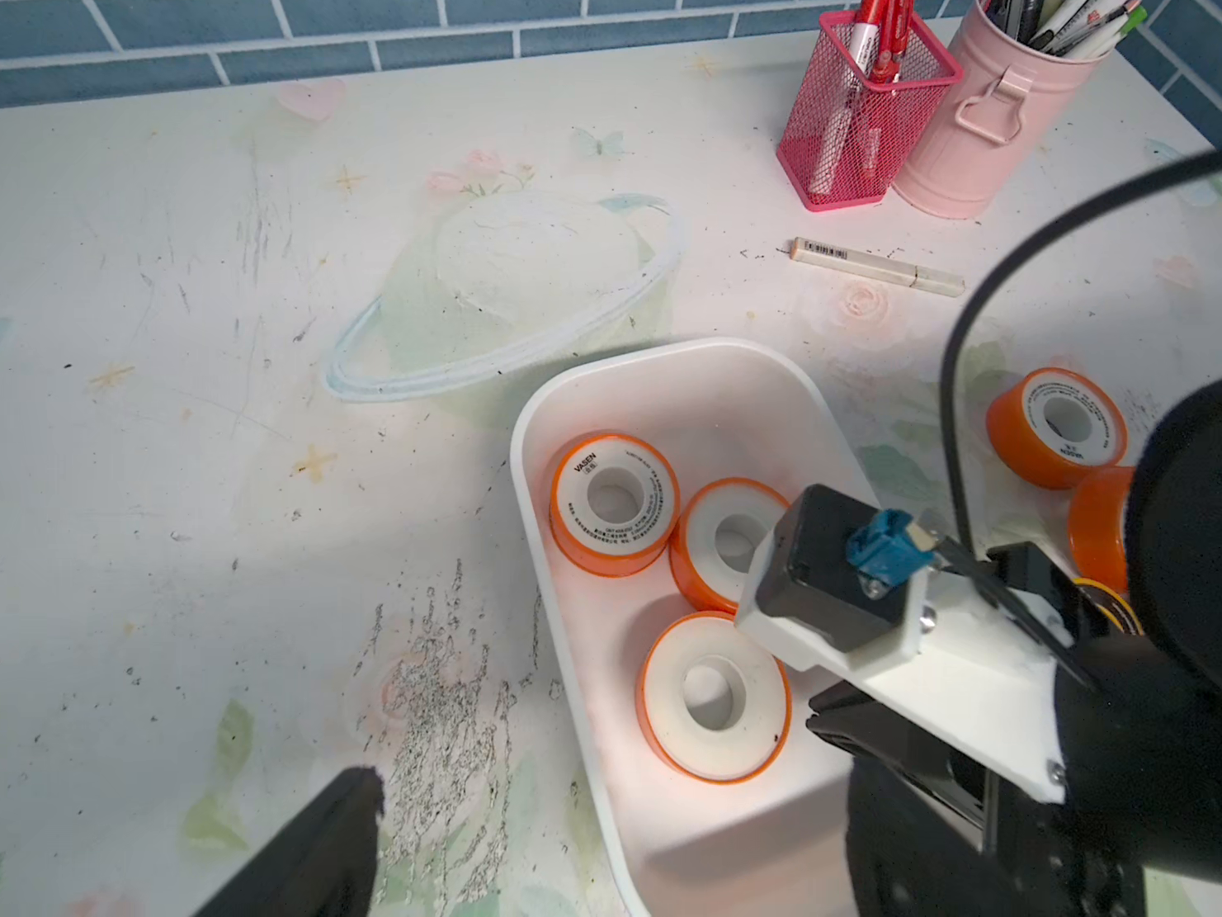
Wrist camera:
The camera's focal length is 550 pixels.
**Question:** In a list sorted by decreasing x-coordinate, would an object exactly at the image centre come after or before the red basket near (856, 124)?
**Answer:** after

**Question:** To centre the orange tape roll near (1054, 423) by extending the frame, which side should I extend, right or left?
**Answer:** right

